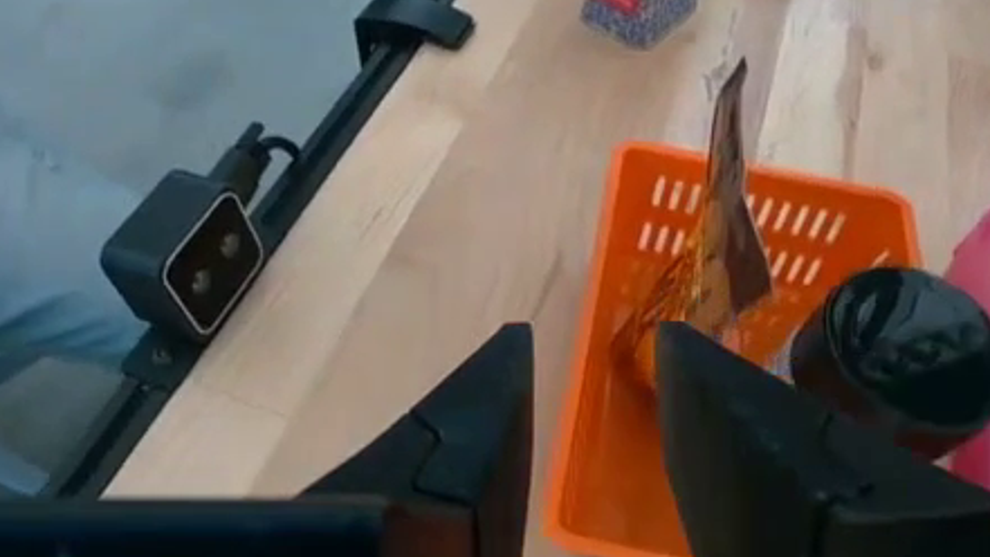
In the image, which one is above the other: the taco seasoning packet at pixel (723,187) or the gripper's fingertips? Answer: the taco seasoning packet at pixel (723,187)
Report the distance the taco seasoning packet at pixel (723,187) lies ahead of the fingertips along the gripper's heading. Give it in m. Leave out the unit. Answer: 0.077
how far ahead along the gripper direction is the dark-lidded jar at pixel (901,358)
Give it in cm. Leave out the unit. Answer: 4.2
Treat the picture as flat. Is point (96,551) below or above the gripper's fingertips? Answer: below
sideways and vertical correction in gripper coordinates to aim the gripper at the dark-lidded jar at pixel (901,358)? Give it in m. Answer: right by 0.073, then down by 0.027
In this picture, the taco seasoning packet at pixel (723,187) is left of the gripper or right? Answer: right
